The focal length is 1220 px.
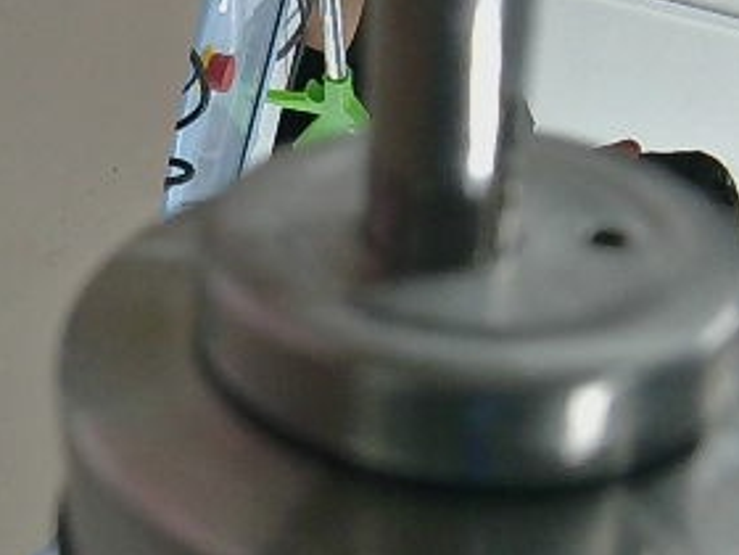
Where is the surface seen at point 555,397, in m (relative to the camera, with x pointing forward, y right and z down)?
(0.151, 0.023, 0.015)

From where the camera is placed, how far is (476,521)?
0.496 ft

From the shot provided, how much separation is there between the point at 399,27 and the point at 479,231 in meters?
0.03

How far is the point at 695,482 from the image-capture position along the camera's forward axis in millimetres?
164

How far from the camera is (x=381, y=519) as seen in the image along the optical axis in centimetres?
15.0

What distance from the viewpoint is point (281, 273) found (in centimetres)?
16.7

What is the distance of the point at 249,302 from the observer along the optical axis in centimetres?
16.2

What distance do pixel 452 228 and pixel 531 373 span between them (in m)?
0.02

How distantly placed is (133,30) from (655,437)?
1.388 feet

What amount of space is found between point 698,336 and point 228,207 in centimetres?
6.9

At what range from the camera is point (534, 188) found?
0.648ft

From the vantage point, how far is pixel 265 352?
159 mm

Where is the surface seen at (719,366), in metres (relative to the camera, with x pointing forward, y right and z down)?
(0.170, 0.047, 0.012)

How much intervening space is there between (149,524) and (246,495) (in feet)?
0.04

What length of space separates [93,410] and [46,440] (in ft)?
1.44

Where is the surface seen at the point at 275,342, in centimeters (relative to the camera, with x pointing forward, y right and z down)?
(15.7, -1.2, 0.8)

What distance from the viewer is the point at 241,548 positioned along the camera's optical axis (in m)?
0.15

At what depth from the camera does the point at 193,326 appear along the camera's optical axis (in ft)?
0.58
